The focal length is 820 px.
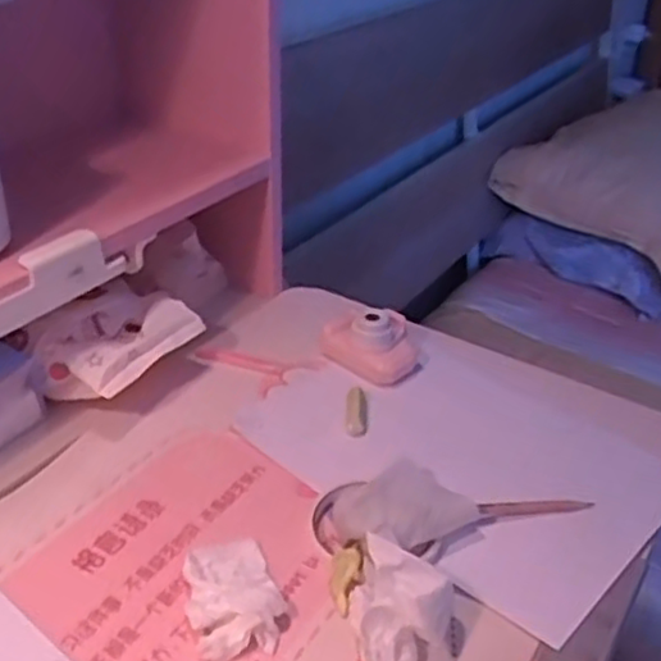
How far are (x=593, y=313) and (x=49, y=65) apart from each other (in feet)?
3.273

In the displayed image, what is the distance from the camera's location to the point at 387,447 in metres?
0.604

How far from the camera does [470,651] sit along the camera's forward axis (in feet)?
1.540

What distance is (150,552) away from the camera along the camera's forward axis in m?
0.528

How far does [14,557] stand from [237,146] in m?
0.389

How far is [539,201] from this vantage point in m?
1.512

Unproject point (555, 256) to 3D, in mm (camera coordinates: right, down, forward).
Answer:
(429, -140, 1549)

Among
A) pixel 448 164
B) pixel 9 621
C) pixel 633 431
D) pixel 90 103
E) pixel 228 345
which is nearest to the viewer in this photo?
pixel 9 621

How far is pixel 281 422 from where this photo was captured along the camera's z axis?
63.5cm

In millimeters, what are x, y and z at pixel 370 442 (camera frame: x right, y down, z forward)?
(31, 85, 616)

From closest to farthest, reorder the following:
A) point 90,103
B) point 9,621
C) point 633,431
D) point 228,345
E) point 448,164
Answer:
1. point 9,621
2. point 633,431
3. point 228,345
4. point 90,103
5. point 448,164

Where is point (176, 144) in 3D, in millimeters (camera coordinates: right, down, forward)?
(-143, -172, 769)

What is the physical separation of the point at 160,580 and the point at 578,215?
1189mm

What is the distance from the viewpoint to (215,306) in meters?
0.757

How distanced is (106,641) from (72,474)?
15.1cm

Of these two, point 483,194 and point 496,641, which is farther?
point 483,194

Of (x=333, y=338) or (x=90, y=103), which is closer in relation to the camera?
(x=333, y=338)

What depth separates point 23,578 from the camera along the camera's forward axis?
50.6 centimetres

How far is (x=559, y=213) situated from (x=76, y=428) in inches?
44.00

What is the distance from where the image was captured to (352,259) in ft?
5.317

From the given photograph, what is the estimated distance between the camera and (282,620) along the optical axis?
476 mm

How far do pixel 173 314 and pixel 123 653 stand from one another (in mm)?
279

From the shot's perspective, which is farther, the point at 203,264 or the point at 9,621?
the point at 203,264
